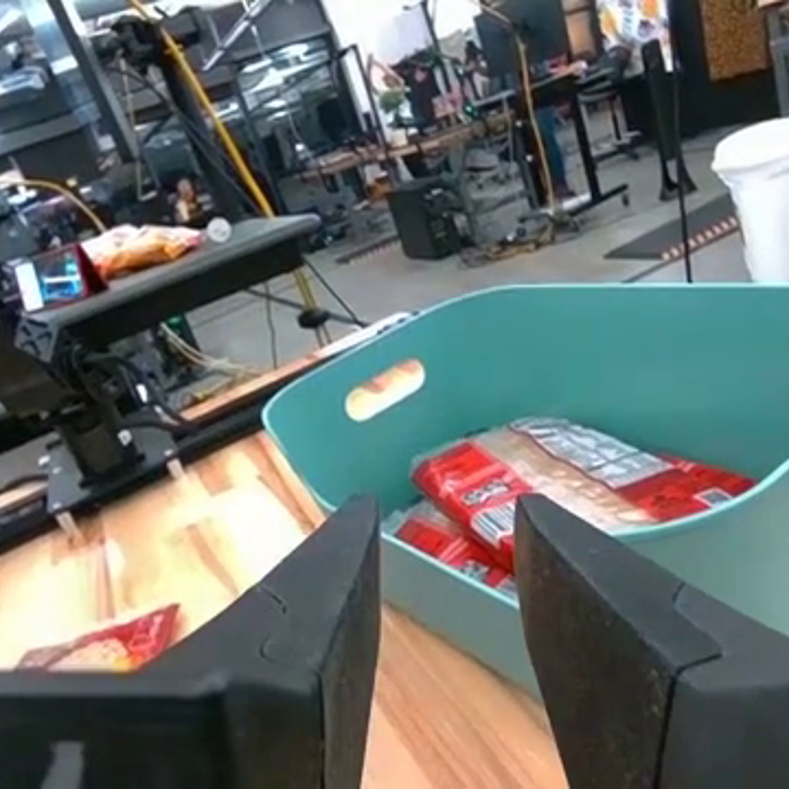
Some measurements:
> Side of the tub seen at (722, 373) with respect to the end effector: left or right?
Should be right.
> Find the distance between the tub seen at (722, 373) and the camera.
Its depth is about 35 centimetres.
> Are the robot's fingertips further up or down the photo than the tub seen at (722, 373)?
In the photo, the robot's fingertips appear further down.
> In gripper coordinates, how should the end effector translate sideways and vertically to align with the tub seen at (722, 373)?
The gripper should go 15 centimetres right and 6 centimetres down.
